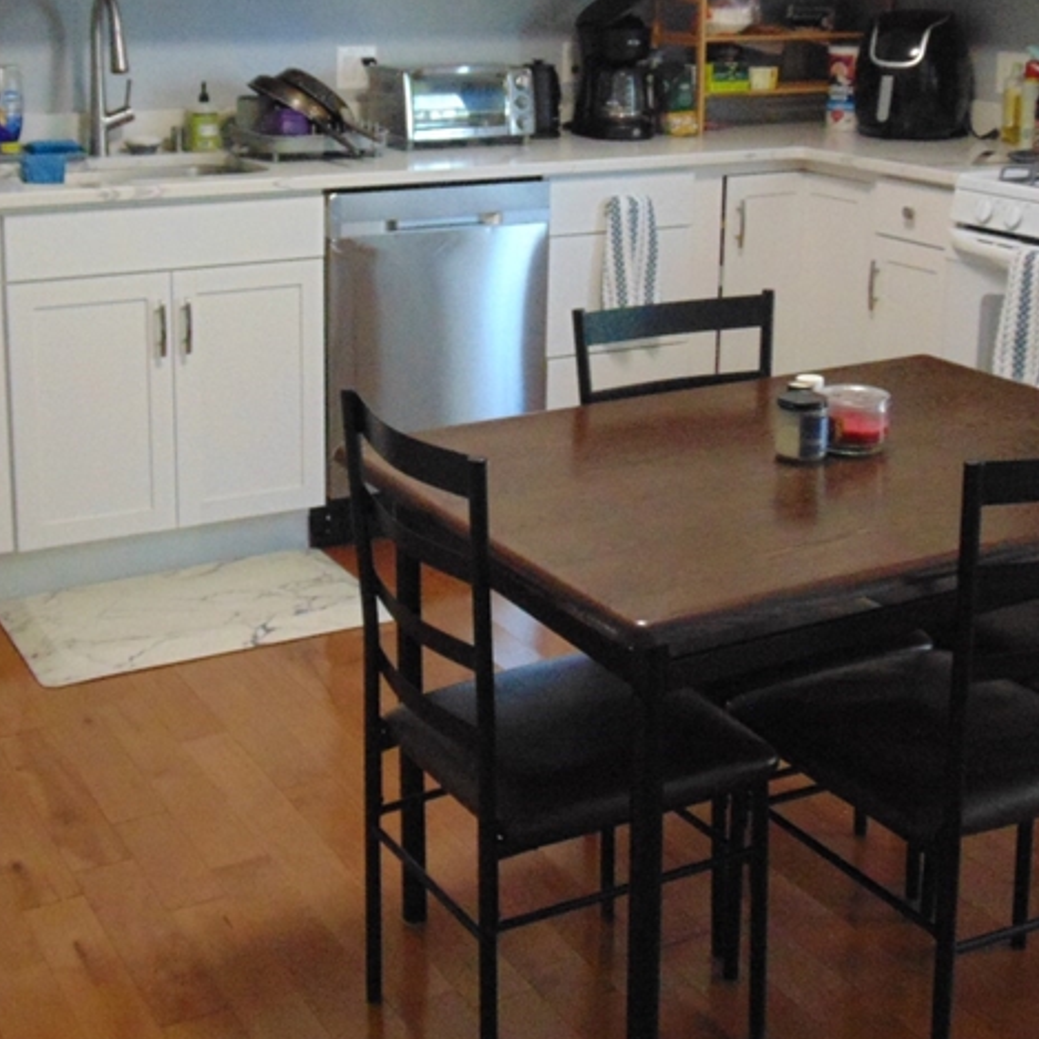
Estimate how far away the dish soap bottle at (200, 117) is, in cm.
423.6
